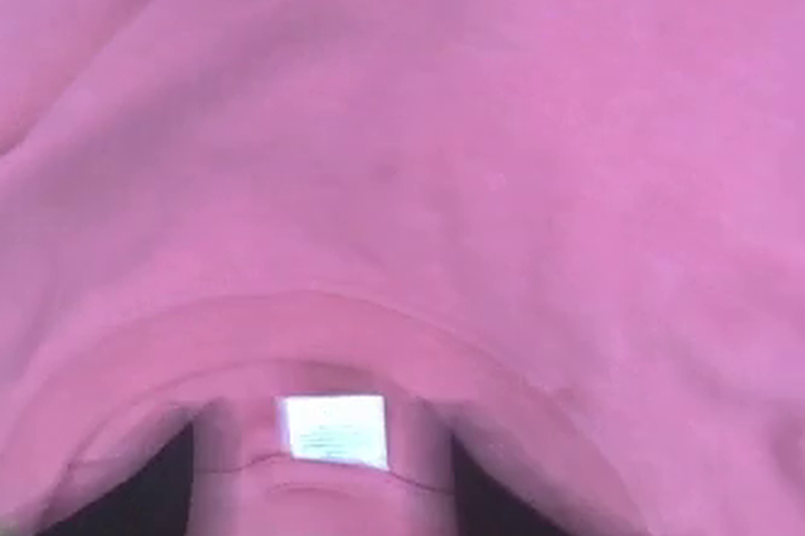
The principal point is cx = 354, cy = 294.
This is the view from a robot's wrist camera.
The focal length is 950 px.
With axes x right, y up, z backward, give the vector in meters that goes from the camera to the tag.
(-0.007, -0.038, -0.268)

